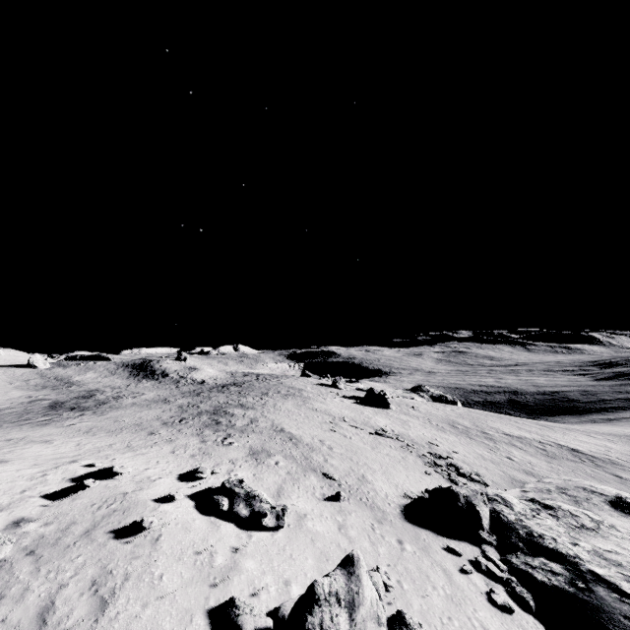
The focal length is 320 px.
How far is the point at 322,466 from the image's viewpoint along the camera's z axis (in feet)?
69.8

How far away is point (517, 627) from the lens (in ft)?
38.1

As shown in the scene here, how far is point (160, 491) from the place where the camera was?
12914 mm

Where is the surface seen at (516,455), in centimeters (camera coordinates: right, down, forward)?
(2277, 1586, 3562)

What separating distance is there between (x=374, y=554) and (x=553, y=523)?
47.3ft

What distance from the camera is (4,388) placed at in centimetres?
5125

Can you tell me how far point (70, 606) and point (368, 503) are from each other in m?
13.8

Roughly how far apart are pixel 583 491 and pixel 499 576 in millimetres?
17150

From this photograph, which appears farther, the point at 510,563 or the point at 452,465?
the point at 452,465

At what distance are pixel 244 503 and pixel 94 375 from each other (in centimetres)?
7059

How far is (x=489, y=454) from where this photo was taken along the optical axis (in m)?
34.7

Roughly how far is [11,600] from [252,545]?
632cm

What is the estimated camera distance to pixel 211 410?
3403 centimetres

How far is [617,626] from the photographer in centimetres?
1150

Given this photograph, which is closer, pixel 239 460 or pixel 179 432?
pixel 239 460

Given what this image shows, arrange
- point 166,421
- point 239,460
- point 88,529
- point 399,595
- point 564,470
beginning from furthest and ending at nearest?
point 564,470 → point 166,421 → point 239,460 → point 399,595 → point 88,529

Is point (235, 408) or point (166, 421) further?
point (235, 408)

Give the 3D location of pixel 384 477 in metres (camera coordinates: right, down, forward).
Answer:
(4.86, 11.41, 22.06)

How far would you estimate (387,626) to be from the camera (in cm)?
972

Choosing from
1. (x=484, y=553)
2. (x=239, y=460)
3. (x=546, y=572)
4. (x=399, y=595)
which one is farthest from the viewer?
(x=239, y=460)

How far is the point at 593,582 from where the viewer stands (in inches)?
533

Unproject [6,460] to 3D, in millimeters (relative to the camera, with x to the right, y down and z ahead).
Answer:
(-14205, 6684, 14500)

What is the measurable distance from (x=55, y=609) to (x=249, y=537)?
566cm
